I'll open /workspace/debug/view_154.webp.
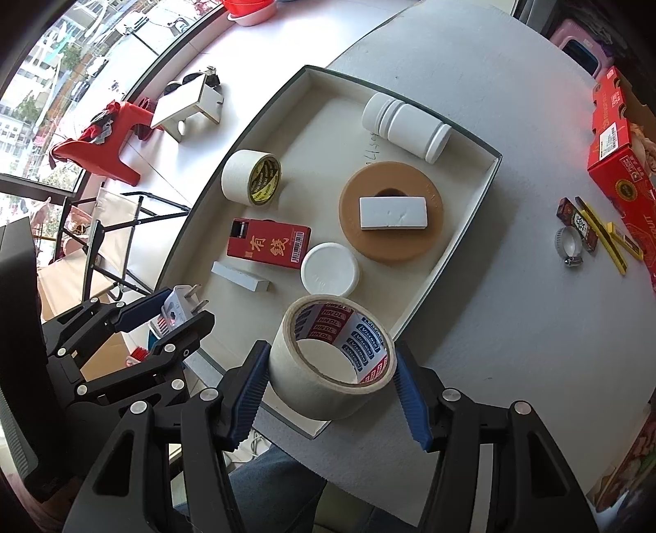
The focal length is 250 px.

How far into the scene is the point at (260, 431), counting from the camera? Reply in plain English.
The range from the camera to the point at (260, 431) is 21.8 cm.
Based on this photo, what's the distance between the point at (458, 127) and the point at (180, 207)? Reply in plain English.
Taking depth into account, the point at (458, 127) and the point at (180, 207) are 97.7 cm apart.
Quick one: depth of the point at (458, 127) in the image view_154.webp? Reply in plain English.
Seen from the camera, the point at (458, 127) in the image view_154.webp lies at a depth of 15.4 cm.
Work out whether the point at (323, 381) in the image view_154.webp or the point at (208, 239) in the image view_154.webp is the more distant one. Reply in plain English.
Given the point at (323, 381) in the image view_154.webp and the point at (208, 239) in the image view_154.webp, the farther one from the lens is the point at (208, 239) in the image view_154.webp.
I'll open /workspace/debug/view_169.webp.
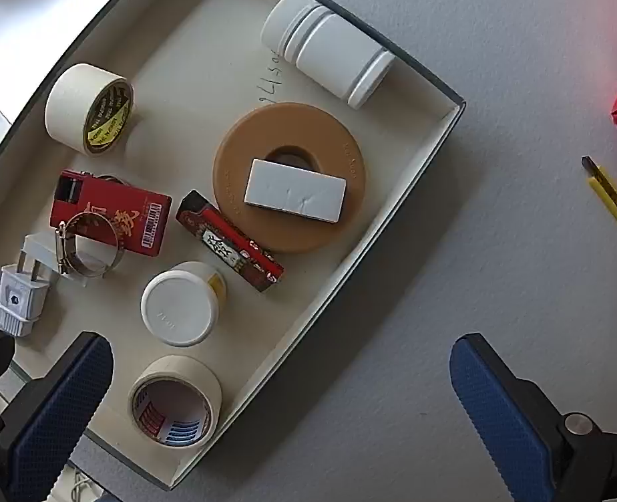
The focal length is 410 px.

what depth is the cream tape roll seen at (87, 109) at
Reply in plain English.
The distance from the camera to the cream tape roll seen at (87, 109) is 17.0 cm.
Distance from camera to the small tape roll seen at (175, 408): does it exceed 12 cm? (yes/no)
Yes
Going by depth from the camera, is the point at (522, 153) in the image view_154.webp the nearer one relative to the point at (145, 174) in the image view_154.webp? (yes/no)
Yes
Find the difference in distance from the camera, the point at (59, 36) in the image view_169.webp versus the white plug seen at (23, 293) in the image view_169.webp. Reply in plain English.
Relative to the white plug seen at (23, 293) in the image view_169.webp, the point at (59, 36) in the image view_169.webp is further back by 48.7 cm.
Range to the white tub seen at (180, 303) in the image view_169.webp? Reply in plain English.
The depth of the white tub seen at (180, 303) in the image view_169.webp is 16.5 cm.
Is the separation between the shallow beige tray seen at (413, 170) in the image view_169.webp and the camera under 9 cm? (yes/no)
No
